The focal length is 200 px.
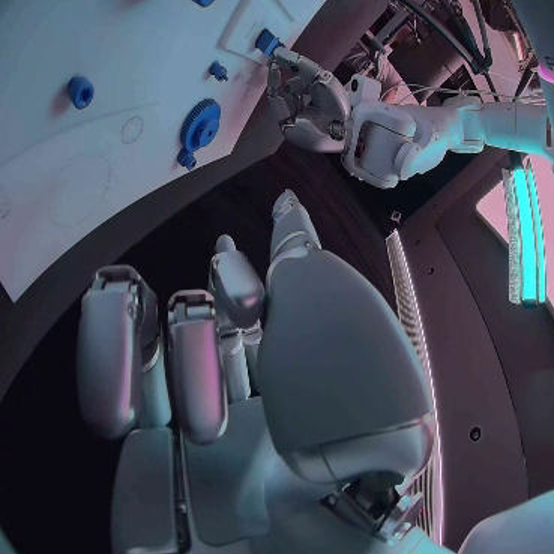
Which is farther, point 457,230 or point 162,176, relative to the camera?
point 457,230

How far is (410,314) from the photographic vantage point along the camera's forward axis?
1.69 m

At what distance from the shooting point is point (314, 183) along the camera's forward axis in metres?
1.84

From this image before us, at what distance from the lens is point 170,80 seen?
0.13 m

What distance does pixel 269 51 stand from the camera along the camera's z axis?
19.8 centimetres

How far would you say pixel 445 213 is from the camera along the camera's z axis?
1889mm

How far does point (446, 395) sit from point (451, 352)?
0.28 m

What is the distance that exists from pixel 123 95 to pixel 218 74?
10.3cm

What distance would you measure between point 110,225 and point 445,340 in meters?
1.94

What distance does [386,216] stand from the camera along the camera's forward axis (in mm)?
2689

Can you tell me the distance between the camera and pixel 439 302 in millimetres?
1474

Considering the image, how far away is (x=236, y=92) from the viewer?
9.41 inches

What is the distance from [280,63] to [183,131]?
0.14m

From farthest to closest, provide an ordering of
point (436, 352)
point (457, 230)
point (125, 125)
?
point (457, 230) → point (436, 352) → point (125, 125)

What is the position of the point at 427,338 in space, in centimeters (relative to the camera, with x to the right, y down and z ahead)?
(127.4, 42.3, 140.7)

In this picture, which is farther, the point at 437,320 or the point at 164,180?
the point at 437,320

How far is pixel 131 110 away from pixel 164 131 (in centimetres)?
5.9

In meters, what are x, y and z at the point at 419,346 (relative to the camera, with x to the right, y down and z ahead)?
(1.189, 0.466, 1.403)

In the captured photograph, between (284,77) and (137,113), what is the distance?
1.009 ft

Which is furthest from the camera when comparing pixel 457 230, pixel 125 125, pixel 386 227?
pixel 386 227

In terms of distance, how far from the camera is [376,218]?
2767 mm

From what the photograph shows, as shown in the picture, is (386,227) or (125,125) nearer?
(125,125)

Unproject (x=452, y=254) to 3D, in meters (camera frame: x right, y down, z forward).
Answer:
(1.760, -0.181, 1.565)
